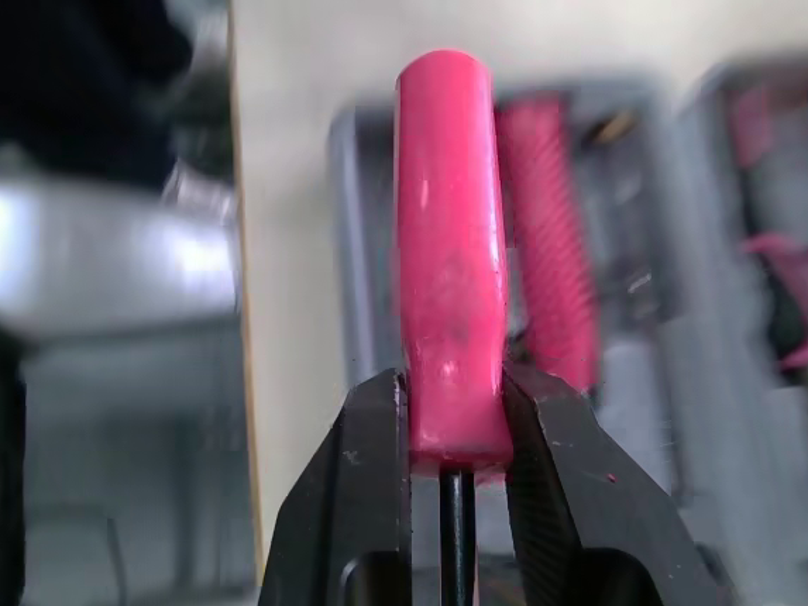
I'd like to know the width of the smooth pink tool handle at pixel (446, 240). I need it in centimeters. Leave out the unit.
1.9

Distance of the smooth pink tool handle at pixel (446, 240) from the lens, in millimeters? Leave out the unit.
92

